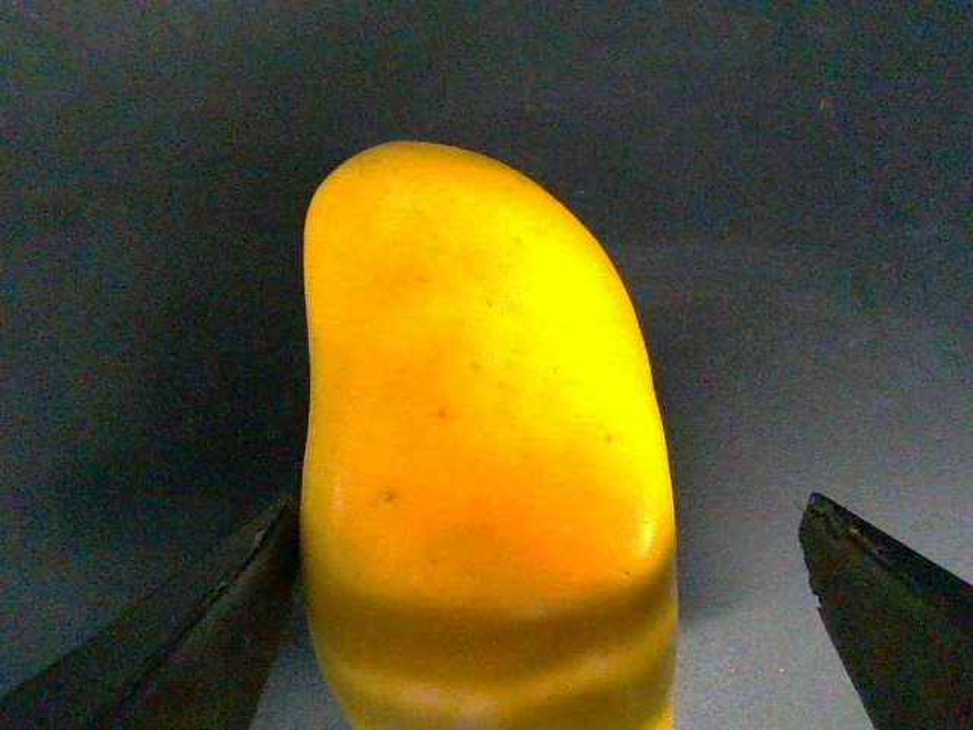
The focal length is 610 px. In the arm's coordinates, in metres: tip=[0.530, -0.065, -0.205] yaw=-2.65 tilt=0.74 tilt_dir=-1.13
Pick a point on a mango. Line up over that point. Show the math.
Mango: pixel (487, 441)
Going straight down, the gripper lands at: (534, 507)
Error right in the picture ≈ -0.009 m
Error up in the picture ≈ 0.008 m
Picture right, in the arm's axes = (cos(yaw), sin(yaw)) = (cos(-2.65), sin(-2.65)) = (-0.882, -0.472)
Picture up, in the arm's axes = (-sin(yaw), cos(yaw)) = (0.472, -0.882)
Move = error right × picture right + error up × picture up = -0.009 × (-0.882, -0.472) + 0.008 × (0.472, -0.882) = (0.012, -0.003) m
New position = tip + move = (0.530, -0.065) + (0.012, -0.003) = (0.542, -0.068) m
Distance to move = √(0.012² + (-0.003)²) = 0.012 m
Lined up already (within 0.02 m)? 0.012 < 0.02, so yes
